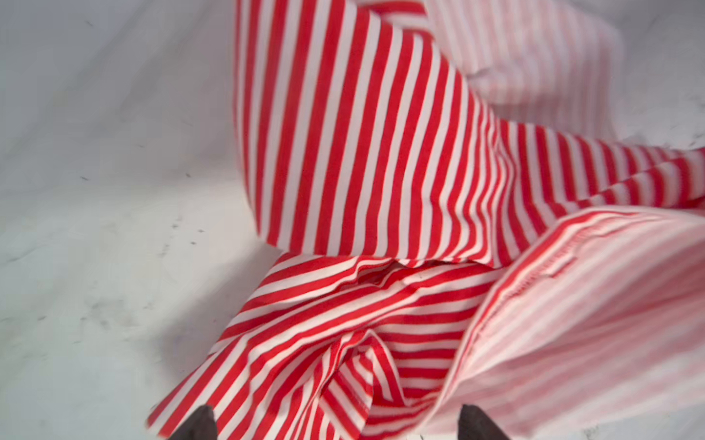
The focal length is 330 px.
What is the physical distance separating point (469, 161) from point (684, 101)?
0.185m

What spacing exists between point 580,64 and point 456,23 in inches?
3.21

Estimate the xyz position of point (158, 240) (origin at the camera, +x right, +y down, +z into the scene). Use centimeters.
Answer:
(-10.3, 1.1, 17.1)

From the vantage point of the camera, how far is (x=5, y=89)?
15.6 centimetres

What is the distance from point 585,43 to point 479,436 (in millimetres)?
221

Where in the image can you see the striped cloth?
[363, 153]

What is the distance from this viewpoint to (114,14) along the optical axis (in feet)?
0.531

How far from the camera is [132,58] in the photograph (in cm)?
16.4

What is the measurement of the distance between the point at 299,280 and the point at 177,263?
0.072 meters

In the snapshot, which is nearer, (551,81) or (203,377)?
(203,377)

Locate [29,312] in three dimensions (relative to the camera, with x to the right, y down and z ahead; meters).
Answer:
(-0.167, 0.045, 0.162)

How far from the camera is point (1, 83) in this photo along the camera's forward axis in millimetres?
155

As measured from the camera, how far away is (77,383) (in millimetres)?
168

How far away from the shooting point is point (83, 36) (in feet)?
0.525

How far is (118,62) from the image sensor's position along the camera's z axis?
0.536ft

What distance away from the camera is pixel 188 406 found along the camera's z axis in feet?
0.476

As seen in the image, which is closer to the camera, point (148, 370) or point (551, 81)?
point (148, 370)
